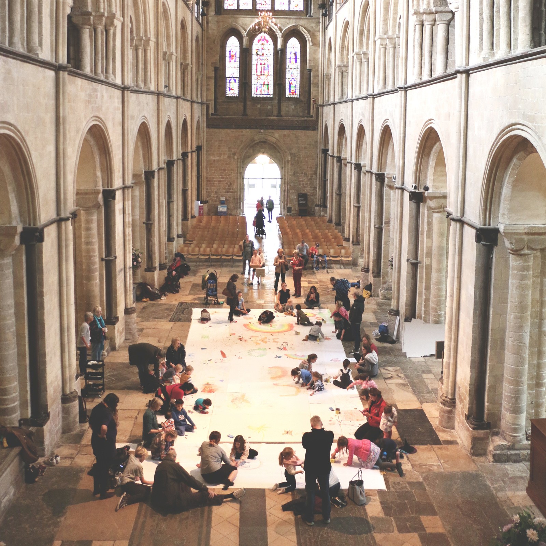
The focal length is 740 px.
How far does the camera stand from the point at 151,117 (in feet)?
69.9

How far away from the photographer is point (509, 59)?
10.0 m

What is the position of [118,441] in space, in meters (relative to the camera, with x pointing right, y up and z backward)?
(-2.48, -2.72, -11.96)

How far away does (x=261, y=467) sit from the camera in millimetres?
11023

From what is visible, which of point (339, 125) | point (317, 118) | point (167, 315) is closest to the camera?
point (167, 315)

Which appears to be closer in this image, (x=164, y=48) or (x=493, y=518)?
(x=493, y=518)

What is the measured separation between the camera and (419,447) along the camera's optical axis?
1192 cm

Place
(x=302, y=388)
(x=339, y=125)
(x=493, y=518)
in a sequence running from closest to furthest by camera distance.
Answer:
(x=493, y=518) → (x=302, y=388) → (x=339, y=125)

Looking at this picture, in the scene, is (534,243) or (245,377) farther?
(245,377)

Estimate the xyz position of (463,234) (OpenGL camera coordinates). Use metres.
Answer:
(3.14, 0.63, -12.21)

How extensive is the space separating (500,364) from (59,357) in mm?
7024

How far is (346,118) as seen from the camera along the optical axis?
93.2 ft

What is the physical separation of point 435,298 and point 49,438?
8973 mm

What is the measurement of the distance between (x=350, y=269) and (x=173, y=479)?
56.7 feet

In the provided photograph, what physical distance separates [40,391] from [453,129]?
26.4 ft

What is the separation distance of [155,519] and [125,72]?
1056 centimetres

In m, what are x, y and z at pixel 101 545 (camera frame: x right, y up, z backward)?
(-2.10, -3.34, -9.10)

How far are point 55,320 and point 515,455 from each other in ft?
24.5

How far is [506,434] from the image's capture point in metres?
11.3

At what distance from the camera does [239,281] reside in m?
23.8

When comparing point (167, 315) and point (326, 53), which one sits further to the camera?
point (326, 53)

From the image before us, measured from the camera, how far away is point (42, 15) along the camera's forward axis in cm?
1095

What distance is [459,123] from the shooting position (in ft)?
40.3
